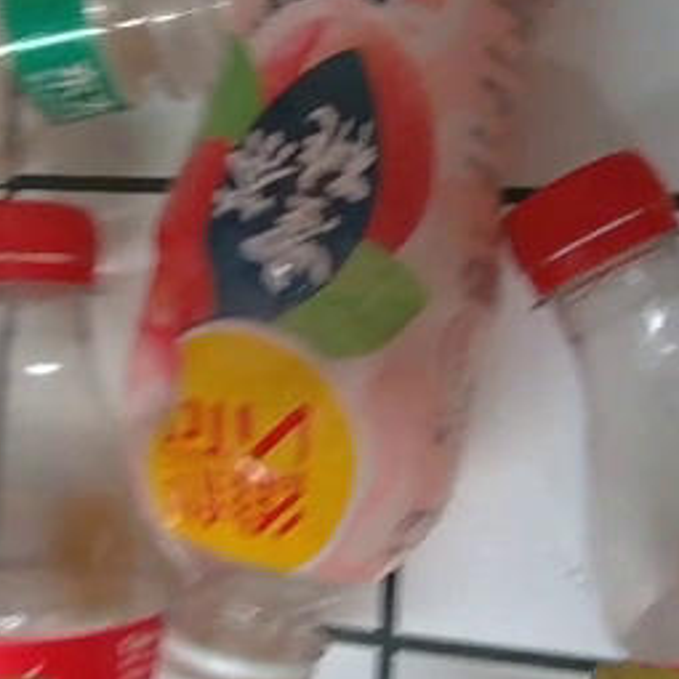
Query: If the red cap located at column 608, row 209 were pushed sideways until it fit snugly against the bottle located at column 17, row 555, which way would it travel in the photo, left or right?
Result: left
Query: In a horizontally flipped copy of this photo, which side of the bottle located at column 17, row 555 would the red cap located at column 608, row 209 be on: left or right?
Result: left
